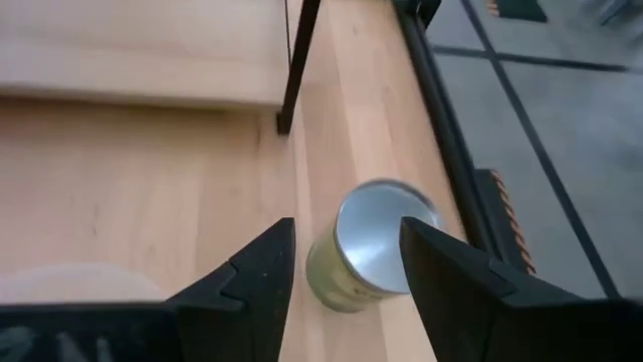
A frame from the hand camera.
The distance from the camera to the surface at 505,70 is 80.4 in.
The surface at 392,137 sits 13.6 in from the camera.
In the depth comparison of the surface at 624,154 and the surface at 432,150, the closer one is the surface at 432,150.
